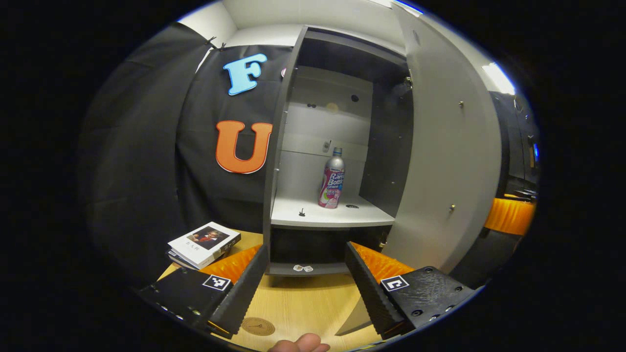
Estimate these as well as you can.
1. Let me know the depth of the spot at (292, 165).
a. 30.5 centimetres
b. 58.1 centimetres
b
2. Roughly how far is the bottle near (332, 179) from the spot at (266, 239) in the actual scene?
a. 25.4 centimetres
b. 6.1 centimetres
c. 3.0 centimetres
d. 12.5 centimetres
a
3. How far from the camera would you say the cabinet shelf near (323, 215) is?
a. 38.8 centimetres
b. 80.1 centimetres
a
4. Judge whether the bottle near (332, 179) lies more than 30 centimetres away from the camera.
a. No
b. Yes
b
